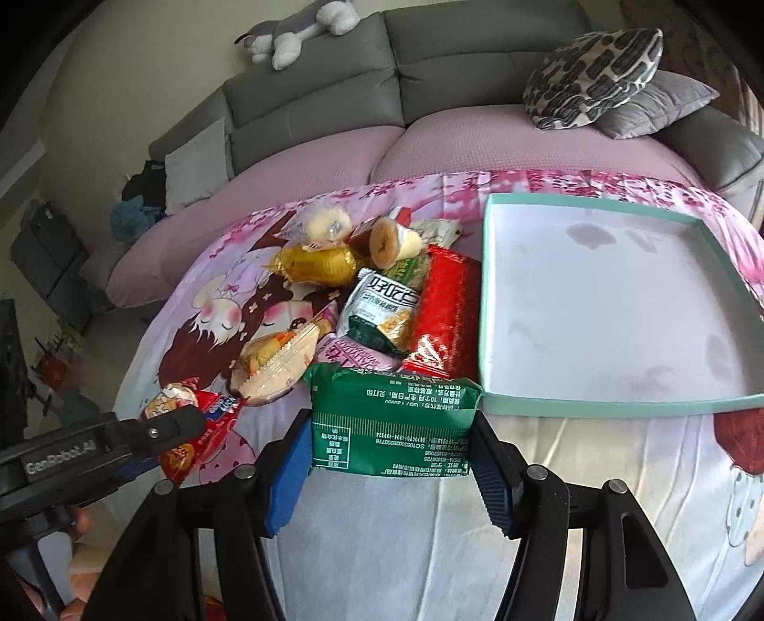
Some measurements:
[request] Suppose a radar at the camera lens pinged once. Would the echo off the green snack packet @ x=375, y=421 arrive before the echo off the red foil packet @ x=447, y=324?
[reply] yes
[request] When a scanner sweeps this picture from top to bottom, does it reach the green snack packet @ x=375, y=421 later than the red foil packet @ x=447, y=324?
[reply] yes
[request] Cropping away the lower part of the picture bit by bit, which of the green snack packet @ x=375, y=421 or the red foil packet @ x=447, y=324 is the last to remain?
[reply] the red foil packet
